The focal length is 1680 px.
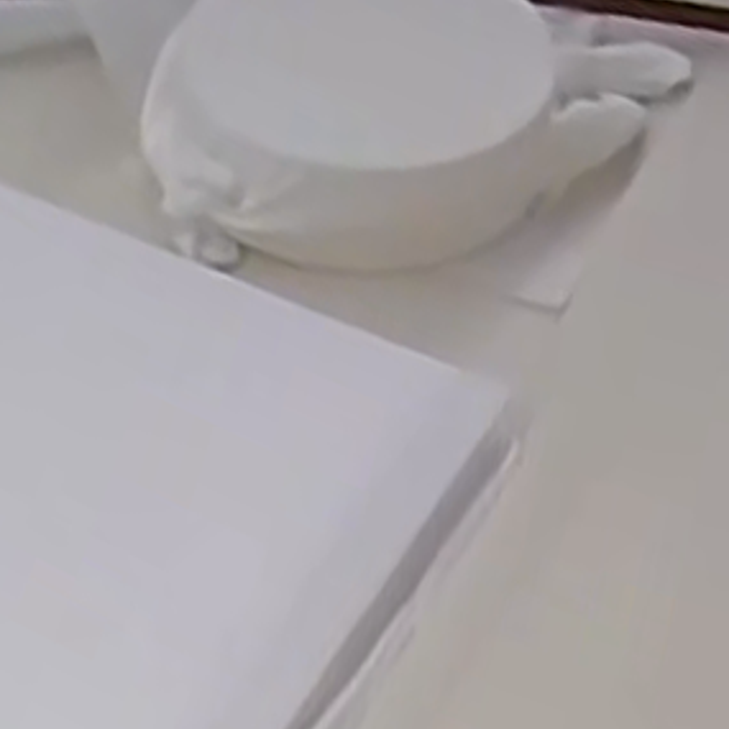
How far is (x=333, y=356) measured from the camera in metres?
0.39

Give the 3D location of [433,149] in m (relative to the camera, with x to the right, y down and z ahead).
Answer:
(0.016, -0.051, 0.395)

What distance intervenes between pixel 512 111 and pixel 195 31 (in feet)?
0.27

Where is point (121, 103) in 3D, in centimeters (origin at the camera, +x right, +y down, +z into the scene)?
(-6.2, -6.7, 43.0)

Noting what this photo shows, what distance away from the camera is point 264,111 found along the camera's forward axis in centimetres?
40.5

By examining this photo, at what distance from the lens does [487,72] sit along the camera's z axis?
0.42 m

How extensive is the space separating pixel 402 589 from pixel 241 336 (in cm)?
8.4

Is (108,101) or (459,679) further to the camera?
(108,101)

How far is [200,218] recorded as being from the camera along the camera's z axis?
40.7 cm

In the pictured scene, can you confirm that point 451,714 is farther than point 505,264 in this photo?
No

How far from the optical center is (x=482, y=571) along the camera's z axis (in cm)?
35.7

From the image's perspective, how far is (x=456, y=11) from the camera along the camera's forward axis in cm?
43.8

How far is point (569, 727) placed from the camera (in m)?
0.34

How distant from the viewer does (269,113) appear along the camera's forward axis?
1.325 ft

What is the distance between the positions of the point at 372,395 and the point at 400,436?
1.1cm

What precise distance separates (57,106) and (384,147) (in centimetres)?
9.5

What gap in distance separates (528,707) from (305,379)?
9.9cm

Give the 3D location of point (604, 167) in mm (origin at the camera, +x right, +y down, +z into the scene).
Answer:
(64, -52, 441)

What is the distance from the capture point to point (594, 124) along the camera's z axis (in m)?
0.43

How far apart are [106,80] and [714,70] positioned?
173 mm

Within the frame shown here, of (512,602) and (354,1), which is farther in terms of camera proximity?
(354,1)
